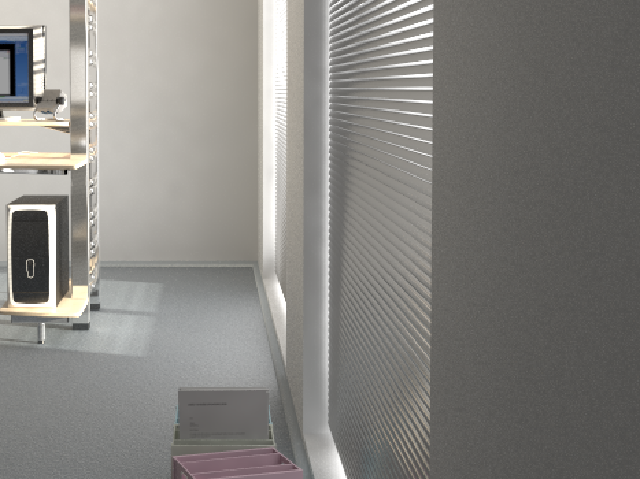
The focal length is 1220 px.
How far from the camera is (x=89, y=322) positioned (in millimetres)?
5195

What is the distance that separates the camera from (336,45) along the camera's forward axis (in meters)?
3.15

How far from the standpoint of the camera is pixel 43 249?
15.9 ft

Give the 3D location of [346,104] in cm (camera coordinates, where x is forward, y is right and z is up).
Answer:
(299, 6, 33)

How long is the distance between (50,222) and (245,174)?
228 centimetres

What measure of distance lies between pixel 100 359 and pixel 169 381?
442 mm

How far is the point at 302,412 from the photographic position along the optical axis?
11.6 feet

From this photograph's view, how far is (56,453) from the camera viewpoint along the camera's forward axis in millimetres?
3417

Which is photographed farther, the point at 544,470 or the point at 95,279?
the point at 95,279

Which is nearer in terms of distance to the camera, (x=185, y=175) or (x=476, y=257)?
(x=476, y=257)

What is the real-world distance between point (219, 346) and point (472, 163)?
12.3 ft

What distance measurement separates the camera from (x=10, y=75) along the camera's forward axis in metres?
5.22

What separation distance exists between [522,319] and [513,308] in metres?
0.03

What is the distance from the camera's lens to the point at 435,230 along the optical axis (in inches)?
55.0

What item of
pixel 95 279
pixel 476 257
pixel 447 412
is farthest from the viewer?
pixel 95 279

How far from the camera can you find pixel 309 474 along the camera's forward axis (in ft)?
10.5

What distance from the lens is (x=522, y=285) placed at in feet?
3.31

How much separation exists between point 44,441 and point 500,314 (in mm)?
2677

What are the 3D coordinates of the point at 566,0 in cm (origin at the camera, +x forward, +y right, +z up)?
(87, 17, 17)

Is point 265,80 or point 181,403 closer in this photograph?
point 181,403

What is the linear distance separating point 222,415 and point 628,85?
7.42ft

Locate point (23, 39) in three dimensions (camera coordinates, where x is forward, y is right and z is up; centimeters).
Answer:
(520, -130, 88)

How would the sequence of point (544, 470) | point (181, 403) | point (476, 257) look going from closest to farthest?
point (544, 470) → point (476, 257) → point (181, 403)
